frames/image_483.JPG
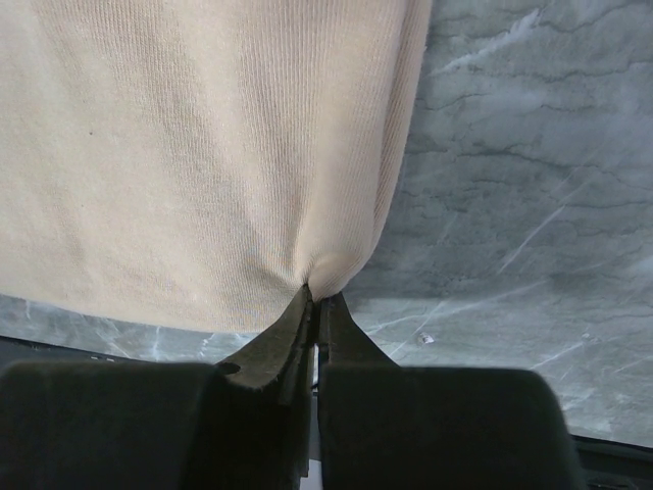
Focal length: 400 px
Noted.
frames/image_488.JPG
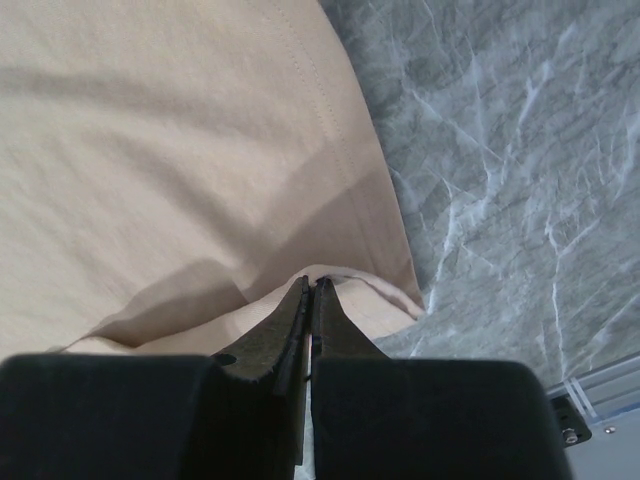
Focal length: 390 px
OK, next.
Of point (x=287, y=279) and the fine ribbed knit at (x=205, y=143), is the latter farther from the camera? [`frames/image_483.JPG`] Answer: No.
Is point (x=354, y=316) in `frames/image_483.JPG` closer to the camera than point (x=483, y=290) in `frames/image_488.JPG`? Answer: Yes.
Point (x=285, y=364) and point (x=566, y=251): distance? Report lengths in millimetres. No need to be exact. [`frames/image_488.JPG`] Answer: 214
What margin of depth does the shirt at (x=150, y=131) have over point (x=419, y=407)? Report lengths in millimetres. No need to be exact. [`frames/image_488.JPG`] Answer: 142
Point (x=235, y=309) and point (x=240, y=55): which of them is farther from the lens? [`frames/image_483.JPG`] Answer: point (x=235, y=309)
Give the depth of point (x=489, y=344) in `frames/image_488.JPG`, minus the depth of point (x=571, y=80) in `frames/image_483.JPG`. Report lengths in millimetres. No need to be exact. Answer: 192
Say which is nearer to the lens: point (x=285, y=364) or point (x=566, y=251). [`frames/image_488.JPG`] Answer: point (x=285, y=364)
